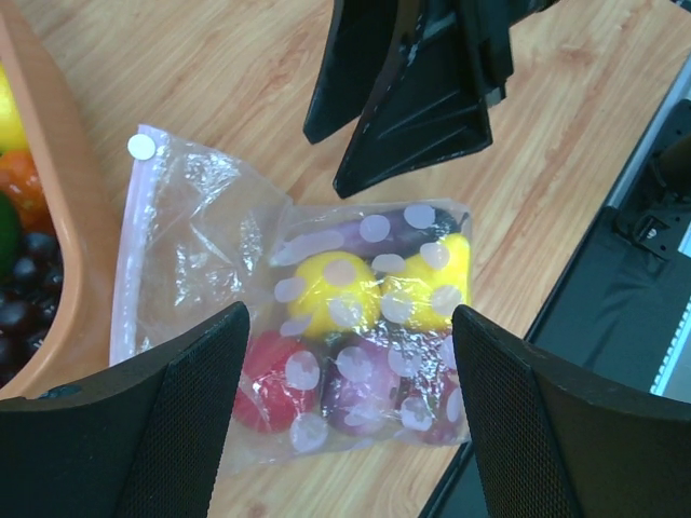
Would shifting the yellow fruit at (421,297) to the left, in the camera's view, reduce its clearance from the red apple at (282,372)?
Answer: Yes.
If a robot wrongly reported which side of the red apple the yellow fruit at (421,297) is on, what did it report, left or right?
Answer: Left.
